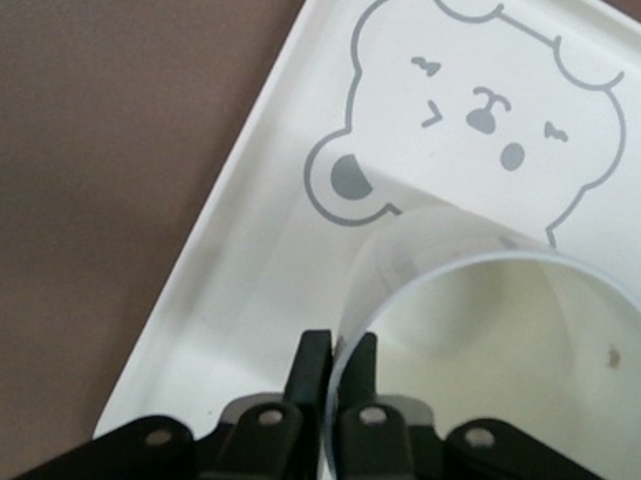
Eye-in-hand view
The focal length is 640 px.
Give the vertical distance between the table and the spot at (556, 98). It's 0mm up.
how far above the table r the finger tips The tips are 51mm up.
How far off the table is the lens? The camera is at 212mm.
